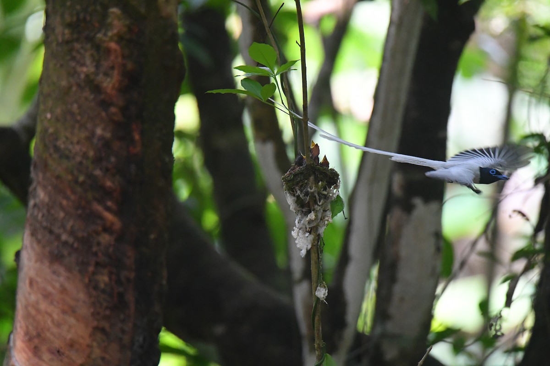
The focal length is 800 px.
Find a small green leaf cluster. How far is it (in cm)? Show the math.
Position in the image: (260, 71)
Opposite edges: (241, 93), (275, 53)
Apparent size = √((275 − 241)² + (93 − 53)²) = 52 px
Real size ≈ 7.2 cm
Depth = focal length × real size ÷ apparent size = 800 × 7.2 ÷ 52 = 110.8 cm
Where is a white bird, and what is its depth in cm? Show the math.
Position in the image: (459, 162)
Opposite edges: (310, 126), (527, 164)
Apparent size = √((527 − 310)² + (164 − 126)²) = 220 px
Real size ≈ 31.5 cm
Depth = focal length × real size ÷ apparent size = 800 × 31.5 ÷ 220 = 114.5 cm
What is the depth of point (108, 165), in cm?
144.0
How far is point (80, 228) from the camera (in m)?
1.440
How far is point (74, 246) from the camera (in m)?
1.439
